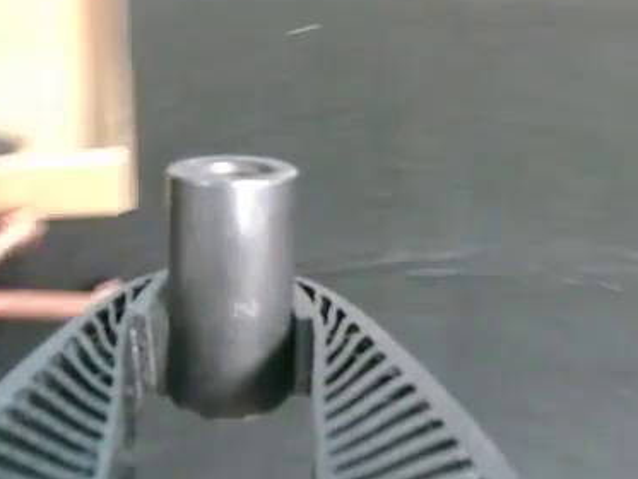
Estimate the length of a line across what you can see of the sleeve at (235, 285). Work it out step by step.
Physical span ≈ 1.9 cm
Edge pixels: (170, 285), (291, 285)
Span in pixels = 291 − 170 = 121 px
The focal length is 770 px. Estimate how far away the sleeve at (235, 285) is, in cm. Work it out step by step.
Distance = focal length × physical span / span in pixels = 770 × 1.9 / 121 = 12.1 cm
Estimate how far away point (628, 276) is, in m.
0.337
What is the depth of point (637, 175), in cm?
37.1
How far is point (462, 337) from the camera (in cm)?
31.5
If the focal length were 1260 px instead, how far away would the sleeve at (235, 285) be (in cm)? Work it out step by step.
Distance = focal length × physical span / span in pixels = 1260 × 1.9 / 121 = 19.8 cm
